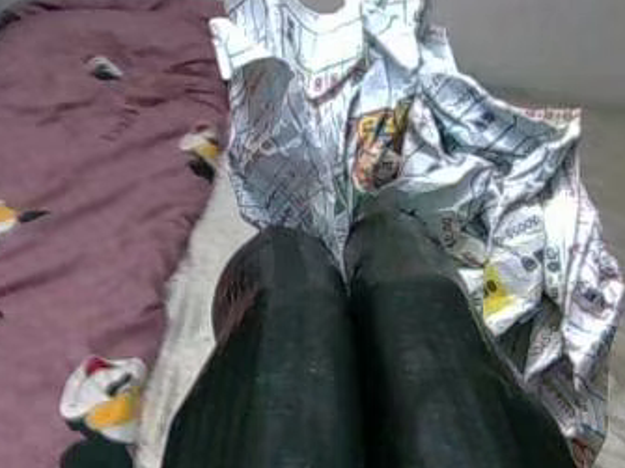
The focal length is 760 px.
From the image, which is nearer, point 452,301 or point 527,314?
point 452,301

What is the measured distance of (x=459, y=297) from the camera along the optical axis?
0.246 feet

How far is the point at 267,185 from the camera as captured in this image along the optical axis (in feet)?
0.357

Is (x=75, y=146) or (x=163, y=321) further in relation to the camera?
(x=75, y=146)

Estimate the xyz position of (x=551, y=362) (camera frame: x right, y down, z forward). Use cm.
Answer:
(3.8, 2.0, 12.3)

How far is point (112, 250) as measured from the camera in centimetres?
79.3

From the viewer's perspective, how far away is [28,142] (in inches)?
38.85

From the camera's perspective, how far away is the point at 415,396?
0.064m

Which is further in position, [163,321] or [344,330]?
[163,321]

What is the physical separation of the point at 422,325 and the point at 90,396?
590 mm

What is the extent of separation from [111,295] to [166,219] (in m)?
0.165

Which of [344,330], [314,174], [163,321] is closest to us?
[344,330]

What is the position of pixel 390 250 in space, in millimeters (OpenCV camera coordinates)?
(9, 2, 90)

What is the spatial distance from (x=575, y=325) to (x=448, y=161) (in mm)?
33

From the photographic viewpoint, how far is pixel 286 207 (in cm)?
10.8

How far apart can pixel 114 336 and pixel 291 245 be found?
625mm

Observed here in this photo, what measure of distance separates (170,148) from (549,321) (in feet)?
3.069

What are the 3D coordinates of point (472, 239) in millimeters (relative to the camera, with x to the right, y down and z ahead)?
(25, 1, 122)

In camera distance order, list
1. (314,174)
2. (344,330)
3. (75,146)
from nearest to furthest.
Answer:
(344,330) → (314,174) → (75,146)

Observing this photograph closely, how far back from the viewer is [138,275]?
0.761 meters

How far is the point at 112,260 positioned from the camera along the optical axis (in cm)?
77.7

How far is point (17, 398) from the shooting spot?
0.600 meters
